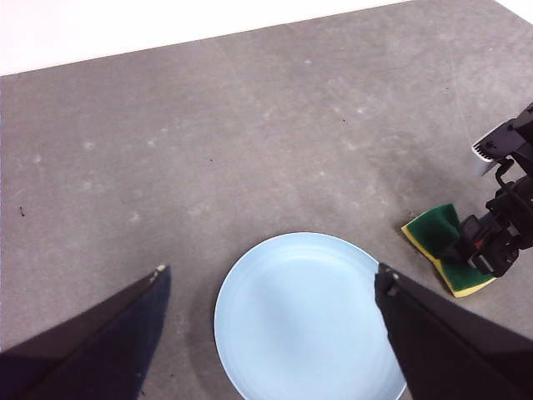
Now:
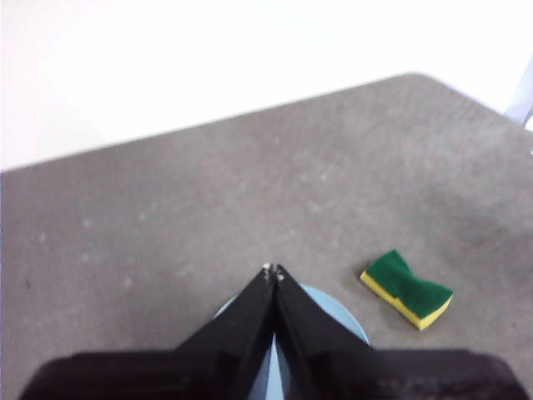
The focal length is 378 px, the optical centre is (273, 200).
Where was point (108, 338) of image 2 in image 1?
[113, 280]
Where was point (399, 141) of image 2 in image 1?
[450, 73]
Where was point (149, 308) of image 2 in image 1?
[159, 249]
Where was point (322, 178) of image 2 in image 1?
[359, 111]
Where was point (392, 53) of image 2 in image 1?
out of view
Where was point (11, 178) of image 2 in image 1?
[2, 87]
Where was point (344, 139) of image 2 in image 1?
[387, 66]
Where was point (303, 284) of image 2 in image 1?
[333, 234]
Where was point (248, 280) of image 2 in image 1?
[272, 225]
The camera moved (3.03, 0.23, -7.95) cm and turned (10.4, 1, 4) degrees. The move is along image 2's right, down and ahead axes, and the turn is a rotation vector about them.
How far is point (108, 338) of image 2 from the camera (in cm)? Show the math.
In image 1: (113, 280)
Lens distortion: small
Corrected for the turn = (113, 280) rotated by (-10.4, -1, -4) degrees = (104, 369)
Parallax in y = 369 - 338 = 31 px
Pixels from centre = 369 - 200 = 169 px
Depth = (focal length * move down - pixels from centre * move ahead) / parallax = (378 * 0.23 - 169 * (-7.95)) / 31 = (86.94 - (-1343.55)) / 31 = 1430.49 / 31 = 46.1 cm
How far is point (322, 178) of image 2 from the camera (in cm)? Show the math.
In image 1: (359, 111)
Lens distortion: small
Corrected for the turn = (359, 111) rotated by (-10.4, -1, -4) degrees = (346, 176)
Parallax in x = 346 - 322 = 24 px
Pixels from centre = 346 - 273 = 73 px
Depth = (focal length * move right - pixels from centre * move ahead) / parallax = (378 * 3.03 - 73 * (-7.95)) / 24 = (1145.34 - (-580.35)) / 24 = 1725.69 / 24 = 71.9 cm
